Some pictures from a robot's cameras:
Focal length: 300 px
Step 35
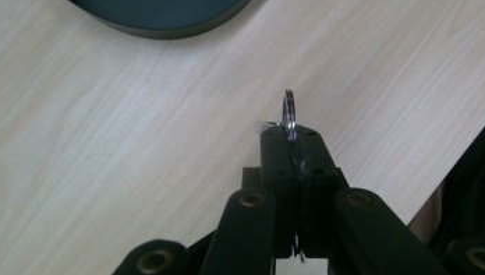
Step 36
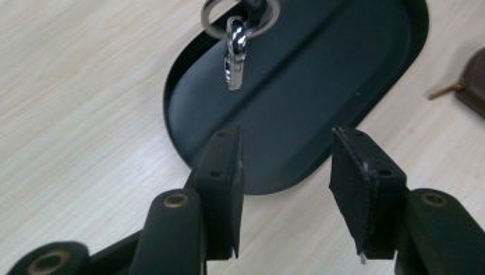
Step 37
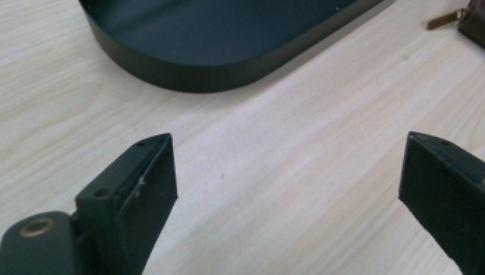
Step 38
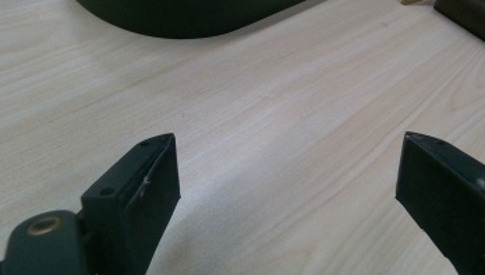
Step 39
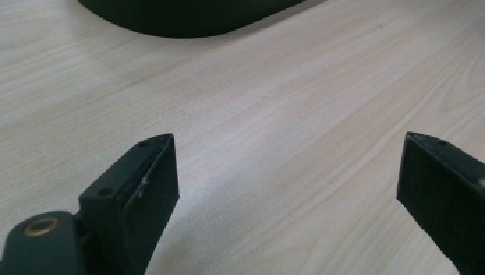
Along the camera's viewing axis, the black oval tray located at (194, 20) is 18cm out.
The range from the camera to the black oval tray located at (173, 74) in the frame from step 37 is 17cm.
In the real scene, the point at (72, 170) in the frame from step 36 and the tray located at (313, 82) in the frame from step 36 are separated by 23cm, point to point.
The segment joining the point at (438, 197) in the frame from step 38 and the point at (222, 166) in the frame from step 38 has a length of 10cm.
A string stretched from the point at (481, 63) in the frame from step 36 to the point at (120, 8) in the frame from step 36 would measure 36cm.
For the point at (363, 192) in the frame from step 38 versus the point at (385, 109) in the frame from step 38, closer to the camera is the point at (363, 192) in the frame from step 38.
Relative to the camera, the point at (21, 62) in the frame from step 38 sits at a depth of 16cm.
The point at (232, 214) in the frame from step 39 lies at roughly 14cm from the camera.
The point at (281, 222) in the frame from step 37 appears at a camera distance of 17cm.
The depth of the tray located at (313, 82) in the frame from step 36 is 29cm.
